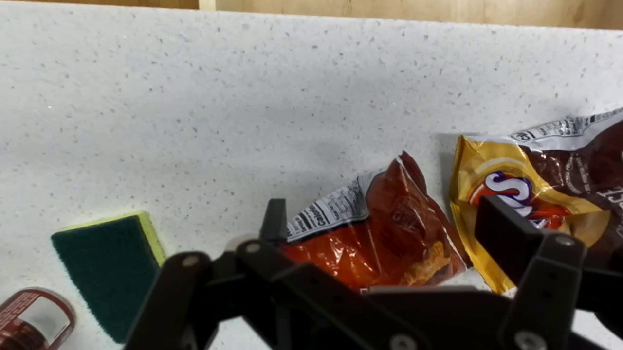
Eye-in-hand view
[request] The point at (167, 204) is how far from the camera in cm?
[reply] 26.3 cm
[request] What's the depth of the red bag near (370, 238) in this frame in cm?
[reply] 23.5 cm
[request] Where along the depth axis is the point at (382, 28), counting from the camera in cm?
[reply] 21.2 cm
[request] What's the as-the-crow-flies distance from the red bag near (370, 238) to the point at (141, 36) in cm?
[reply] 19.3 cm
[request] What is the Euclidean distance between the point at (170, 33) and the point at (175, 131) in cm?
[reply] 6.2 cm
